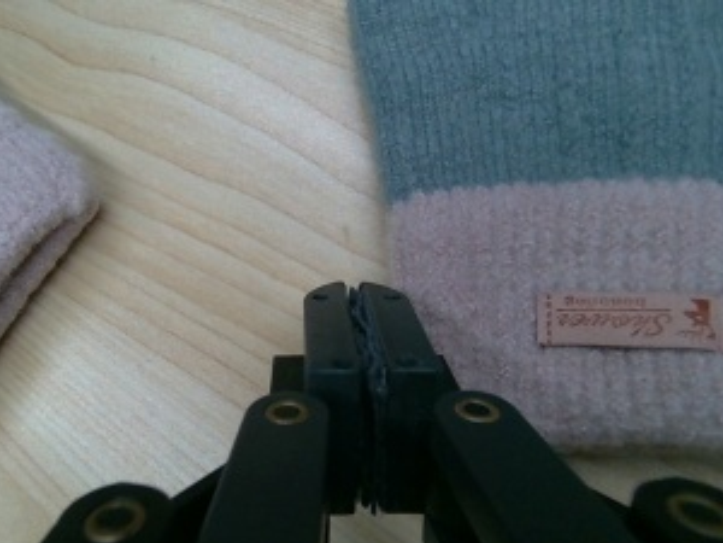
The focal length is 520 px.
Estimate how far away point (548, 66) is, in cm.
12.1
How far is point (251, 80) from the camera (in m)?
0.139
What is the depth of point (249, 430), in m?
0.067
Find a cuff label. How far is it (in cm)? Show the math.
Position in the image: (635, 322)
Endpoints: (634, 346), (635, 295)
Size in the image = sqrt((635 - 634)**2 + (346 - 295)**2) = 51 px
True size ~ 1.0 cm
Depth = focal length * true size / size in the image = 520 * 1.0 / 51 = 10.2 cm
